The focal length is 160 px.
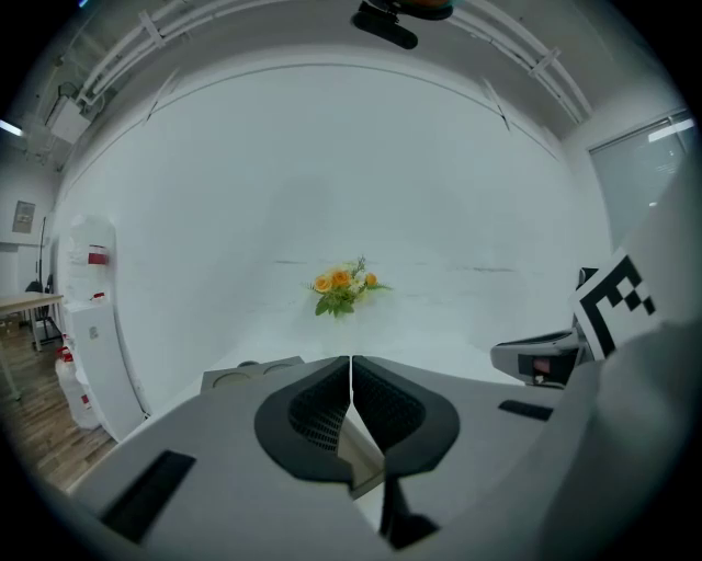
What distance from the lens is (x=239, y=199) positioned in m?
0.47

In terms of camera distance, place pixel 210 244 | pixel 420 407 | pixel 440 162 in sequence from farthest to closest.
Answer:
1. pixel 440 162
2. pixel 210 244
3. pixel 420 407

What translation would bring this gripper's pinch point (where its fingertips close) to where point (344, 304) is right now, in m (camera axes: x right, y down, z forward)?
(-0.022, 0.006, 0.278)

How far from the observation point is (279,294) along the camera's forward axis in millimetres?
498

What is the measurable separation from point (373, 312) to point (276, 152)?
0.66 metres

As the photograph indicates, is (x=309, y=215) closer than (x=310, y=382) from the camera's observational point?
No

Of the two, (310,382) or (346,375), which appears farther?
(346,375)

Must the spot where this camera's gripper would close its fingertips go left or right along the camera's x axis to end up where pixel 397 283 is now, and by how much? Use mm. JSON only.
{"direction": "right", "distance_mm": 146}

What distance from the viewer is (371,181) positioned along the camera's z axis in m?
0.51

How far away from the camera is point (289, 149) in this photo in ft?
1.58

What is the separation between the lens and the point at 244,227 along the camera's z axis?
481 mm

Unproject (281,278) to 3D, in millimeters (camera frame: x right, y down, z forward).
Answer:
(-218, 0, 497)

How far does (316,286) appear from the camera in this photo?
0.35 meters

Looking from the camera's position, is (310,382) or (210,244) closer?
(310,382)

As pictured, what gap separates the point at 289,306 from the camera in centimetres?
50.2

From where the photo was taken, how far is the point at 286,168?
48.5 cm

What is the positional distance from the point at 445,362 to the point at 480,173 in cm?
79.0

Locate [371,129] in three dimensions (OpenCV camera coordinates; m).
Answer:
(0.079, -0.573, 0.504)

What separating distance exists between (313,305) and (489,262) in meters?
0.70

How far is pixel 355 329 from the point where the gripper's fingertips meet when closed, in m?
0.43

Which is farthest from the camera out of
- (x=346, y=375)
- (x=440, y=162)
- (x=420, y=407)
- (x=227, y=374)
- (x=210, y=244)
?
(x=440, y=162)

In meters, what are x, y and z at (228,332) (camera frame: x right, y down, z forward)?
(-0.425, 0.187, 0.486)

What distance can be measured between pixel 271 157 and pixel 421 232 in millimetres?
596

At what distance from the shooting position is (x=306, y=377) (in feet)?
0.26

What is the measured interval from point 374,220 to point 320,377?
0.51 metres

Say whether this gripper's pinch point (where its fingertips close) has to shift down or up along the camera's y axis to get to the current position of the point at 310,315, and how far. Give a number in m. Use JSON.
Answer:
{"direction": "down", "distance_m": 0.061}

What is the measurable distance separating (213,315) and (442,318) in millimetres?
821
